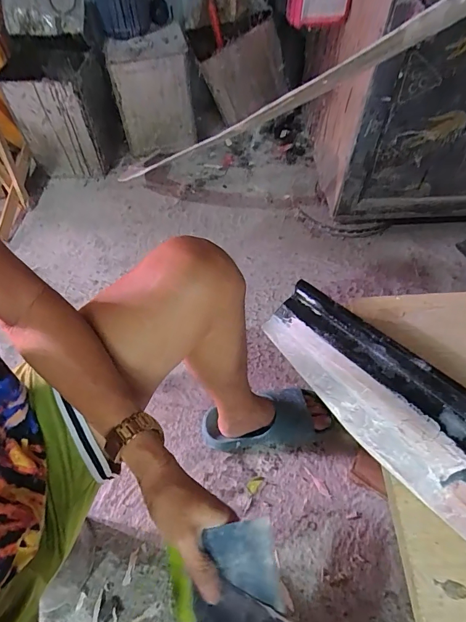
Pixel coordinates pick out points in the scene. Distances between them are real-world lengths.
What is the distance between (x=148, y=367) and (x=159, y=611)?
0.471 meters

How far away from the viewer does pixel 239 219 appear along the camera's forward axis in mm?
1166

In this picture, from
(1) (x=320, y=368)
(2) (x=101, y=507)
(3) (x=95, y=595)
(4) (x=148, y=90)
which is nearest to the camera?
(1) (x=320, y=368)

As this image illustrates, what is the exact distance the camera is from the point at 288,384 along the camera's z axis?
835 millimetres

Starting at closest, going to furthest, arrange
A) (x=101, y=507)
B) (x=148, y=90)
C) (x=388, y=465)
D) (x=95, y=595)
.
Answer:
(x=388, y=465)
(x=95, y=595)
(x=101, y=507)
(x=148, y=90)

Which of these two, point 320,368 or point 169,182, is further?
point 169,182

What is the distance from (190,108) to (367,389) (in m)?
1.228

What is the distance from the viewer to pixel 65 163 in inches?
49.62

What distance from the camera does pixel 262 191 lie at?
1202 mm

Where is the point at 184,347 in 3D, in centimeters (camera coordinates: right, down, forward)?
(-5.8, 4.5, 44.4)

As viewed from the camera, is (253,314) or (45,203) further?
(45,203)

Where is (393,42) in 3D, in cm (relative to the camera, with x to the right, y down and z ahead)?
(19.4, -32.4, 50.0)

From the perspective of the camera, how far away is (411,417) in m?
0.348

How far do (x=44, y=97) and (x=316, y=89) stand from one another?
34.39 inches

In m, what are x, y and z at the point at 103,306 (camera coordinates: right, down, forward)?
(-0.143, -0.003, 0.414)

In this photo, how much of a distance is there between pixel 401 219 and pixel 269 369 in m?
0.561

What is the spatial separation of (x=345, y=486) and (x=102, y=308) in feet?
1.914

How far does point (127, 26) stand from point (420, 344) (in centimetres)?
129.3

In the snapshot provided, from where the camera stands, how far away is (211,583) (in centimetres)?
31.0

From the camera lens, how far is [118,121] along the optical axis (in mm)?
1277

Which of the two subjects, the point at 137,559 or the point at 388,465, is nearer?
the point at 388,465

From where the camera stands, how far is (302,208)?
1.132 meters

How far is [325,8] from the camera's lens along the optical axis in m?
0.829
